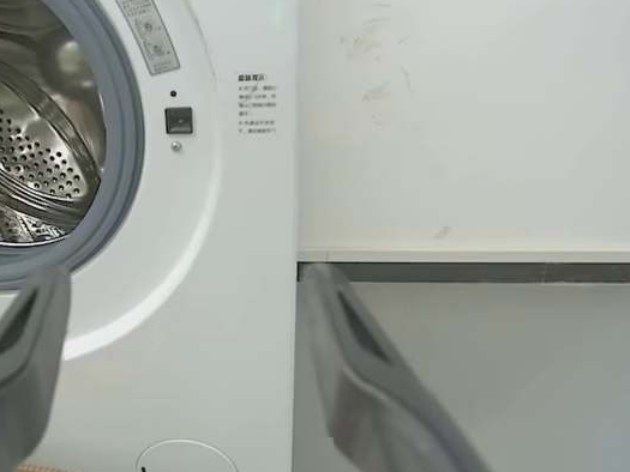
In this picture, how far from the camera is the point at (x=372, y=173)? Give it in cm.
112.0

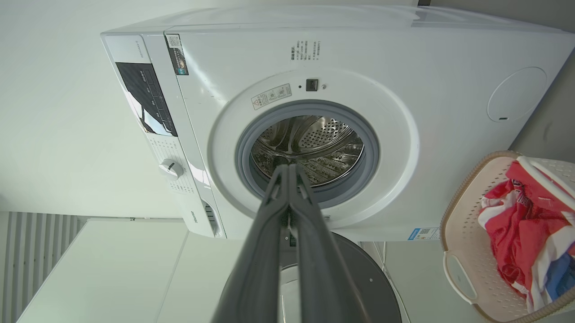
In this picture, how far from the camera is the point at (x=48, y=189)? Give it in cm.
123.9

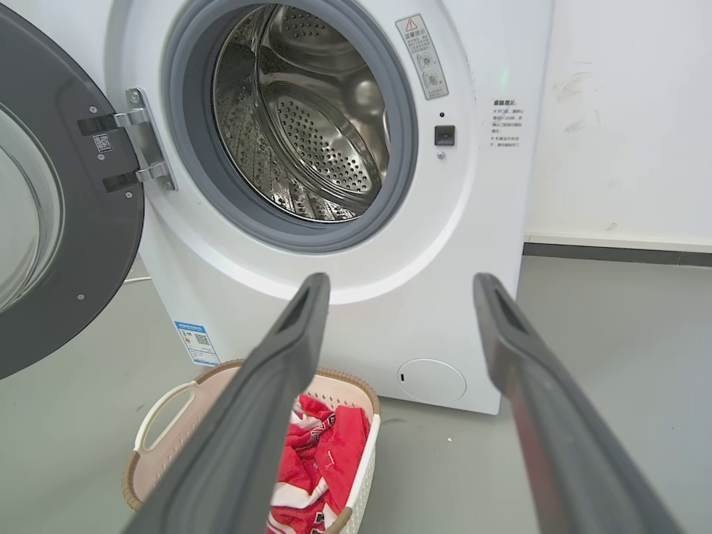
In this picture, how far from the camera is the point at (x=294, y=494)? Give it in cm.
49.6

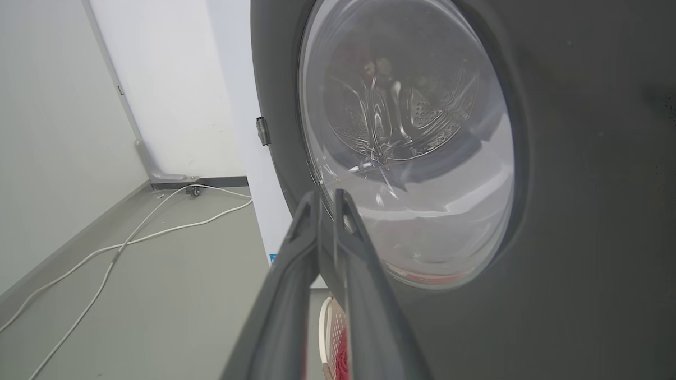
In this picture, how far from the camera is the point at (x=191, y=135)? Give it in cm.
112.6

